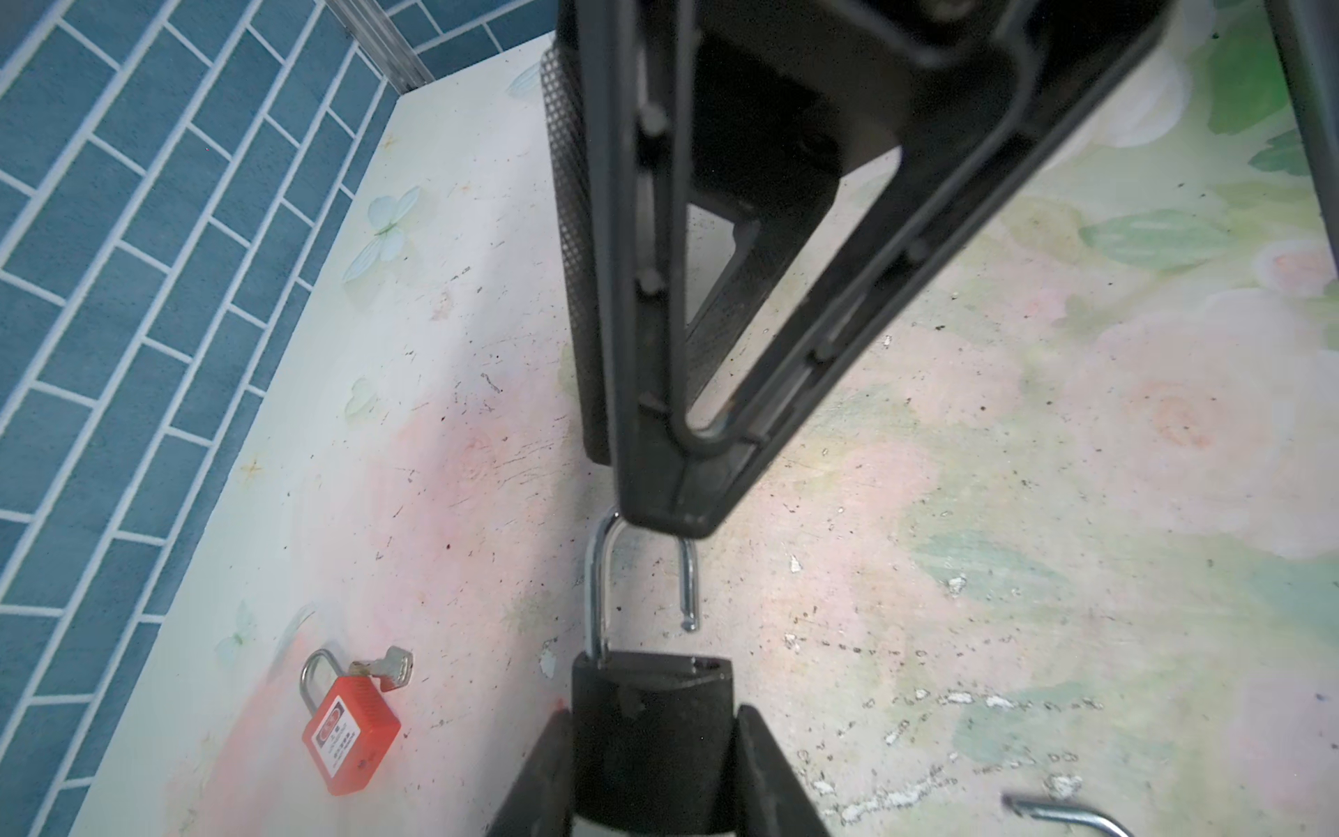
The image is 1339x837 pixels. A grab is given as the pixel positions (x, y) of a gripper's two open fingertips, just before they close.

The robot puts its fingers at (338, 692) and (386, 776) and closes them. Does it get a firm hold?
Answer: Yes

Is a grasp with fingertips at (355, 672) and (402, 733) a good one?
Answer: Yes

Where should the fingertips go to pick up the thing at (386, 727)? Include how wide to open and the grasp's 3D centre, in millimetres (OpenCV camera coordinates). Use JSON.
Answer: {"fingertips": [[312, 772], [388, 654]], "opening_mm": 78, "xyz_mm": [-184, 145, 287]}

